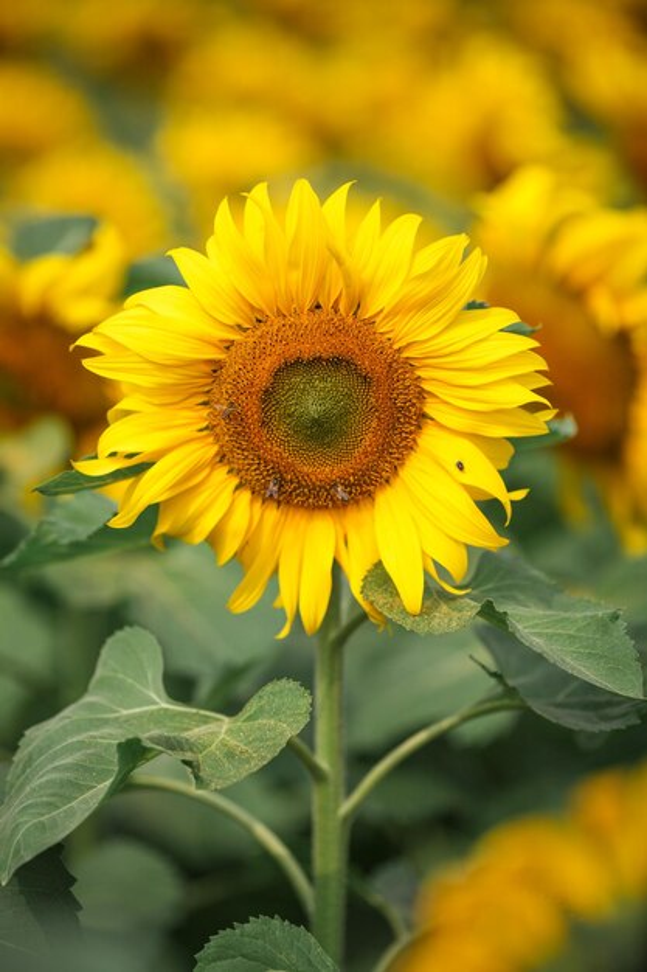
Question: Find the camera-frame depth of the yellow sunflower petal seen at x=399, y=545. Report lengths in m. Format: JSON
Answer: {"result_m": 0.997}

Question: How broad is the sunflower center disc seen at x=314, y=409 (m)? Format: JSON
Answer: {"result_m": 0.086}

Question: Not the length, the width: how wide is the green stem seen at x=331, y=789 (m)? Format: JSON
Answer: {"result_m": 0.012}

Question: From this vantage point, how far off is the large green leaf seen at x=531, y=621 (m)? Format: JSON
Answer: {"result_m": 0.977}

